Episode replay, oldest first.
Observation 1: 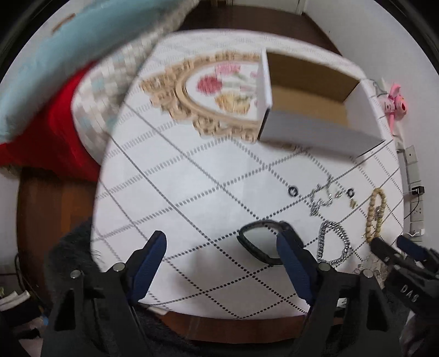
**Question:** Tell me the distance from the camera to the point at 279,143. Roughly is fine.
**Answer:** 23 cm

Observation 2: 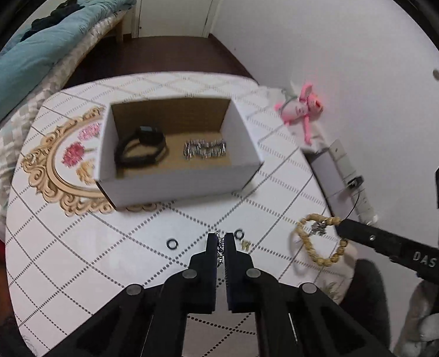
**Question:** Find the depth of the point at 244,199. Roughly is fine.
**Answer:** 26 cm

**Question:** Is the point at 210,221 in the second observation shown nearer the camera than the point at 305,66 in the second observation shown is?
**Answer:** Yes

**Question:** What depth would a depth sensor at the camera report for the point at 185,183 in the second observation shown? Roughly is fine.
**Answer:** 20 cm

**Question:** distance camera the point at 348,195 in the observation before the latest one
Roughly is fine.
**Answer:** 21 cm

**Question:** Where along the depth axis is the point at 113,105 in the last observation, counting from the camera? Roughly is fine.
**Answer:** 20 cm

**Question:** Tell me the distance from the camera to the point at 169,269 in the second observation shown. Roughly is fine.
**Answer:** 19 cm

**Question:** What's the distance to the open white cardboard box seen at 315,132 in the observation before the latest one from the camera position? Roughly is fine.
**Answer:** 19 cm

